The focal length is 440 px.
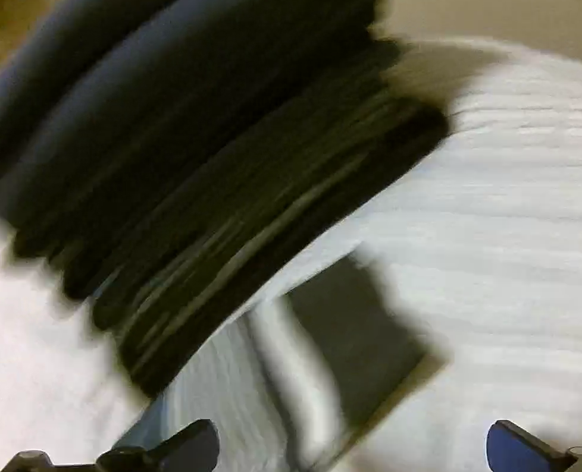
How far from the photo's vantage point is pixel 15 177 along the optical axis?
22.2 centimetres

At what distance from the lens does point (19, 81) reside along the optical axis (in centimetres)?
20.2

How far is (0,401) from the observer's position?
1.403 ft

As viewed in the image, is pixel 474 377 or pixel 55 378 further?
pixel 55 378

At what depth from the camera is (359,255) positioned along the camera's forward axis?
29.3cm

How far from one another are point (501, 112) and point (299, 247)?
19.7 centimetres

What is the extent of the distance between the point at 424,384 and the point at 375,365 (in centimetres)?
3.2

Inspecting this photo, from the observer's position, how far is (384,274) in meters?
0.276

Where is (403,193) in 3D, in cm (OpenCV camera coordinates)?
(7.8, -3.1, 30.9)

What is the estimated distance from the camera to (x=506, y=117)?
1.053ft

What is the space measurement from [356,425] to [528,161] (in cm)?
21.7

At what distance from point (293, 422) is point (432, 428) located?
8.2cm

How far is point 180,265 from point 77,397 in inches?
7.28

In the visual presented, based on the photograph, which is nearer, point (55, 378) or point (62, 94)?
point (62, 94)

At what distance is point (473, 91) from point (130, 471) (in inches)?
14.92

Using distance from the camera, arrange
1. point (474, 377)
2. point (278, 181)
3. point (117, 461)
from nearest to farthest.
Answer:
point (117, 461) → point (474, 377) → point (278, 181)

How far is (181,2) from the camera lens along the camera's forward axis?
0.217 m

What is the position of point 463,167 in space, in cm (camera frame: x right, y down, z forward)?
(12.2, -5.2, 30.4)

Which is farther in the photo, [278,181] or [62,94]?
[278,181]

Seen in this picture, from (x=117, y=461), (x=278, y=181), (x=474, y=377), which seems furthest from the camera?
(x=278, y=181)

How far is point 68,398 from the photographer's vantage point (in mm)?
365

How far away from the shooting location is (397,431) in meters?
0.211

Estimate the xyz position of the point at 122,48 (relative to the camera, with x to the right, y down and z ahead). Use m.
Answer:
(-0.093, -0.106, 0.218)
